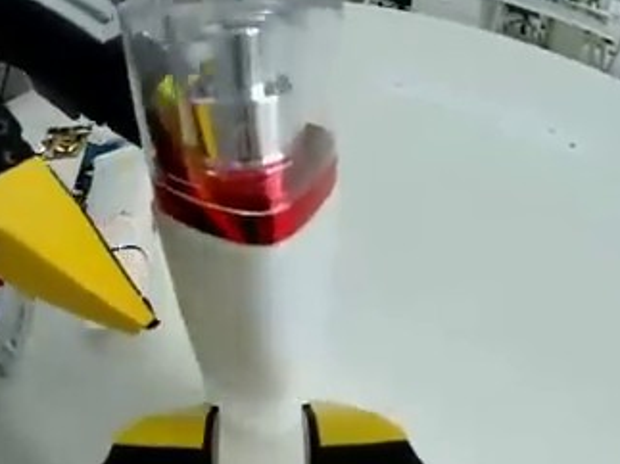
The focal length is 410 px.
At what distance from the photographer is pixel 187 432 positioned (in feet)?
0.278

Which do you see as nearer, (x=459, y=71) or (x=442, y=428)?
(x=442, y=428)

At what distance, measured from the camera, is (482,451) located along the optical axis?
0.511 ft

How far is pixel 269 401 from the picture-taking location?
0.455 ft

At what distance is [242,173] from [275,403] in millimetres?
97

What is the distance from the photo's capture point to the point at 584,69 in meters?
0.700

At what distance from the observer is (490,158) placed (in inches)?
13.90

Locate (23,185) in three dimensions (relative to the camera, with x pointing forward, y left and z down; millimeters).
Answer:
(71, 62, -10)

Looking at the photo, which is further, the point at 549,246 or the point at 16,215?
the point at 549,246

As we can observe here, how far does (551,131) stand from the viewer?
41.6cm

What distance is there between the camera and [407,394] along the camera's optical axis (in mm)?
180

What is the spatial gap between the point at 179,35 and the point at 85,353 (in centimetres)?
18.3

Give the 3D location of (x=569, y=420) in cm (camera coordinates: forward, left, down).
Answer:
(16.3, -13.9, 9.8)

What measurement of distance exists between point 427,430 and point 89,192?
26.9 centimetres

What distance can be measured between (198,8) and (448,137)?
35.2 cm

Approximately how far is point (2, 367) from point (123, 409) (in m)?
0.073

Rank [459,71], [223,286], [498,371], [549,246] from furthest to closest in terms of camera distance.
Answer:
[459,71] > [549,246] > [498,371] > [223,286]

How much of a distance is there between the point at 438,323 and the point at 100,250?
0.183 meters

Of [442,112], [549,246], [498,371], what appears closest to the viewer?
[498,371]

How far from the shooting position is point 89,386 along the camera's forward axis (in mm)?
170

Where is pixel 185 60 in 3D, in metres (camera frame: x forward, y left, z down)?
(0.069, 0.023, -0.033)

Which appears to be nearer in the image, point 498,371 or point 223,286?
point 223,286

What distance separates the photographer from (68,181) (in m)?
0.305
